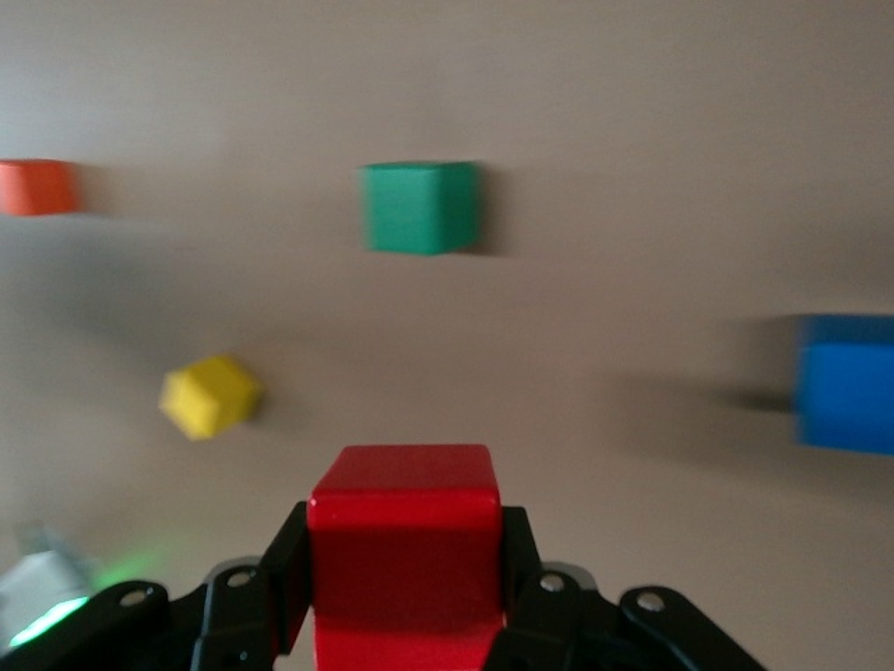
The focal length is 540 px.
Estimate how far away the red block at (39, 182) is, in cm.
52.0
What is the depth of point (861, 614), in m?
0.293
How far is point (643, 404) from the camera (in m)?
0.318
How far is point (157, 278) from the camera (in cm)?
51.3
